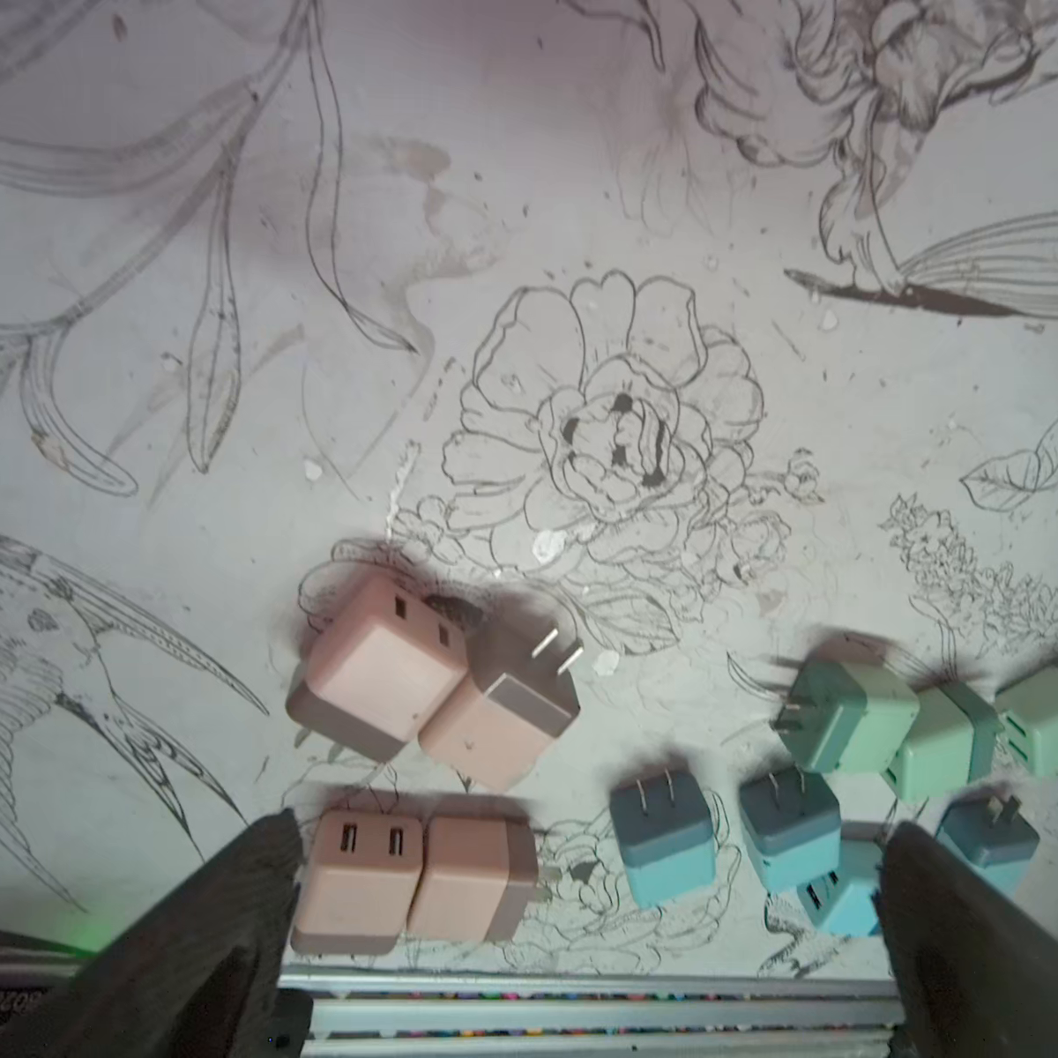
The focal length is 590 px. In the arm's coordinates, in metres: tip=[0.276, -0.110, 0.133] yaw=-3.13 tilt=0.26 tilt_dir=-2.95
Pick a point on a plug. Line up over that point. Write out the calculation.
Plug: pixel (510, 711)
Going straight down, the gripper lands at: (501, 524)
Error right in the image ≈ -0.005 m
Error up in the image ≈ -0.053 m
Image right, in the arm's axes = (cos(yaw), sin(yaw)) = (cos(-3.13), sin(-3.13)) = (-1.000, -0.012)
Image up, in the arm's axes = (-sin(yaw), cos(yaw)) = (0.012, -1.000)
Move = error right · image right + error up · image up = -0.005 · (-1.000, -0.012) + (-0.053) · (0.012, -1.000) = (0.004, 0.053) m
Target = tip + move = (0.276, -0.110) + (0.004, 0.053) = (0.280, -0.057) m
Distance to move = √(0.004² + 0.053²) = 0.053 m
Lined up before moving (within 0.02 m)? 0.053 ≥ 0.02, so no
